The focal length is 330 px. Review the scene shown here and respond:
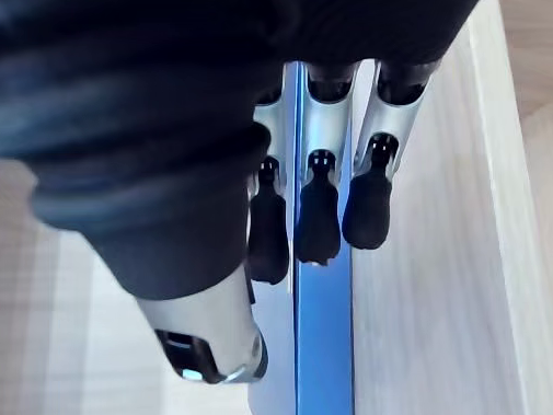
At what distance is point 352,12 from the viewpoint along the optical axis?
0.07 metres

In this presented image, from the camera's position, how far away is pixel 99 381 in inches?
13.71

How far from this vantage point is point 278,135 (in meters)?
0.12

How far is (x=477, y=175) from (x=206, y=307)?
0.341 ft

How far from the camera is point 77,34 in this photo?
0.05 meters

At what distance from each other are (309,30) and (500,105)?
0.297ft

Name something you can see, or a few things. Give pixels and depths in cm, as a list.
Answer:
- side wall (421, 321): 13.6 cm
- blue folder (323, 399): 16.0 cm

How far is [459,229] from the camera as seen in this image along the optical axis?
0.13 metres

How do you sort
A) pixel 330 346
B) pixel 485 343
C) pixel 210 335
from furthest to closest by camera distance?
pixel 330 346, pixel 485 343, pixel 210 335

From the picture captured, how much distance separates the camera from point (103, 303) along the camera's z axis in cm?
37.2

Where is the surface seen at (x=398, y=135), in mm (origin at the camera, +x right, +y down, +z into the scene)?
(44, -26, 124)

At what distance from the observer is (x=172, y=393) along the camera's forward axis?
0.36m

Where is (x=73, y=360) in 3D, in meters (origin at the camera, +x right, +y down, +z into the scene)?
(-0.225, 0.170, 0.348)

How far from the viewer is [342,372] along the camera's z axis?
0.17 metres

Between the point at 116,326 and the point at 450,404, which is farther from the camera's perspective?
the point at 116,326

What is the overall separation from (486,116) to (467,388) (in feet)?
0.32

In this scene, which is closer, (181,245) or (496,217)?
(181,245)

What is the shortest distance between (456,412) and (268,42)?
136 millimetres
